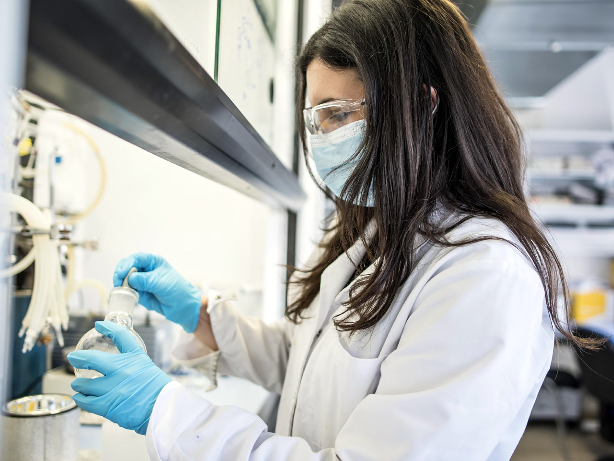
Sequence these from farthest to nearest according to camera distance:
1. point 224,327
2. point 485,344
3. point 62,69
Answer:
point 224,327 > point 485,344 > point 62,69

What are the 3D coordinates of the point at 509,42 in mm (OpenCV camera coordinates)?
(1187, -1097, 2430)

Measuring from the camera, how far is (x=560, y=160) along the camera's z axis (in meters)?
3.63

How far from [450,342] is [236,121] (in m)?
0.48

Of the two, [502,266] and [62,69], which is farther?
[502,266]

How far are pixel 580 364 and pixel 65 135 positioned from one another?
3.14 m

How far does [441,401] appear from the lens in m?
0.57

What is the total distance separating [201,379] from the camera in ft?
4.79

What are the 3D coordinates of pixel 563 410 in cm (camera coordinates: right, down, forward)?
(202, 142, 326)

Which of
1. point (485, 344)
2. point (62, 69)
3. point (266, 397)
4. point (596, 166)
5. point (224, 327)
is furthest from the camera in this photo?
point (596, 166)

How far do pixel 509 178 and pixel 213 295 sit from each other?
2.44ft

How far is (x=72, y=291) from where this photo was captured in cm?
123

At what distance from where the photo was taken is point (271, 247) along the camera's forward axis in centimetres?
174

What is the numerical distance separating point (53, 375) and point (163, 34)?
3.59 feet

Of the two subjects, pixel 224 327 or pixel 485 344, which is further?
pixel 224 327

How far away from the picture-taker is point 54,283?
959 millimetres

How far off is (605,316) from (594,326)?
0.88 metres

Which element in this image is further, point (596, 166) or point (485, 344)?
point (596, 166)

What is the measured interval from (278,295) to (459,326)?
1296 mm

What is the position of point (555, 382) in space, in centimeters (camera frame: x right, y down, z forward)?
(179, 110, 299)

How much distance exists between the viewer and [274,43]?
1.52 meters

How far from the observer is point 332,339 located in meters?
0.80

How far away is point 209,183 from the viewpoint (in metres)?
1.40
